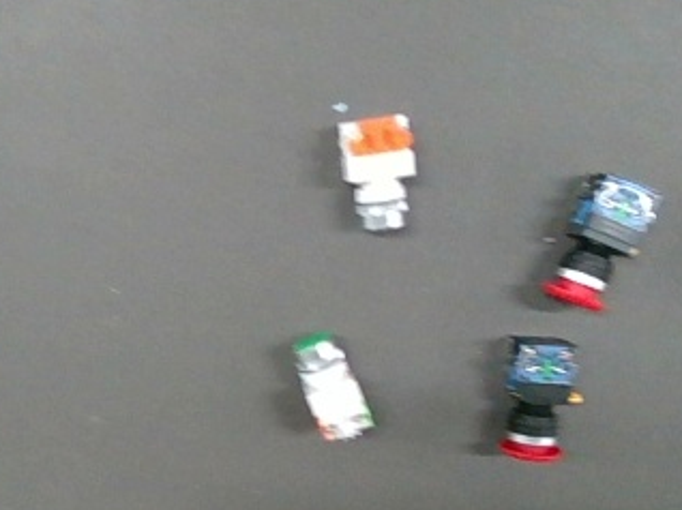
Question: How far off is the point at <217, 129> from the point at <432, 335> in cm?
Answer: 18.6cm.

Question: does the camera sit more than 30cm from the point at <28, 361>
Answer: Yes.

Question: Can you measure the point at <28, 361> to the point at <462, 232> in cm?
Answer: 28.5cm.

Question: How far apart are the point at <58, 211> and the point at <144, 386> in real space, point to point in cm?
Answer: 12.4cm.

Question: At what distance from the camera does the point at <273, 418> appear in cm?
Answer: 53.4cm.

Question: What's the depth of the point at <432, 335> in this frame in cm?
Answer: 54.1cm.

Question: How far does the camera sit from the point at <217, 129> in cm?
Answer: 50.6cm.

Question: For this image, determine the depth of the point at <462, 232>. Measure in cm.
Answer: 53.5cm.

